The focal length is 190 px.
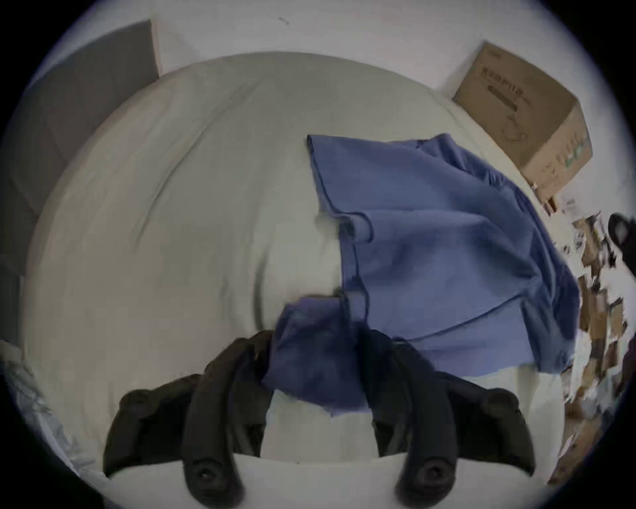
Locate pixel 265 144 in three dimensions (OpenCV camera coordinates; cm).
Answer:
(-4.4, -9.4, 13.9)

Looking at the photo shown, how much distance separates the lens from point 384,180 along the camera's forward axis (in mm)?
141

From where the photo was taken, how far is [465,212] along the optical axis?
149 mm

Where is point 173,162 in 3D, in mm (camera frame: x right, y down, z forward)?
(-126, -81, 120)

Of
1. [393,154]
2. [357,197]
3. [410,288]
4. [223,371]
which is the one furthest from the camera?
[393,154]

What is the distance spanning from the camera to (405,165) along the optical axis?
15.2 cm

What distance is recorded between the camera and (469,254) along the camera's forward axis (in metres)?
0.127

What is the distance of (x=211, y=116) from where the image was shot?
0.495 feet

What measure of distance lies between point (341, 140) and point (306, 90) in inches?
5.49

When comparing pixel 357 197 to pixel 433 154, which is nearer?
pixel 357 197

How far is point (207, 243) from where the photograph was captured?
0.329ft

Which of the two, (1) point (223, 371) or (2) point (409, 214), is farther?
(2) point (409, 214)

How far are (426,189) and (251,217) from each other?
0.492 feet

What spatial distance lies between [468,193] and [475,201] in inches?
0.47

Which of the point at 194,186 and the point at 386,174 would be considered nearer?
the point at 194,186

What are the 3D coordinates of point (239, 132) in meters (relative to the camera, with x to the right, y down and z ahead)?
(-0.074, -0.115, 0.142)

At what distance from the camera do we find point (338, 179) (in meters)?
0.133

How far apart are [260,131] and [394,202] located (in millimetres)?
136

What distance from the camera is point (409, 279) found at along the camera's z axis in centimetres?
11.0

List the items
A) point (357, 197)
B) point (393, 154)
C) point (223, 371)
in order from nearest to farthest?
point (223, 371) < point (357, 197) < point (393, 154)

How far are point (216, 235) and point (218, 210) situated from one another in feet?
0.061

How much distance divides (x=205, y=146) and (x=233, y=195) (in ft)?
0.239

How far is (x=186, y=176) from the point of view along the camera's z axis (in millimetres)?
116
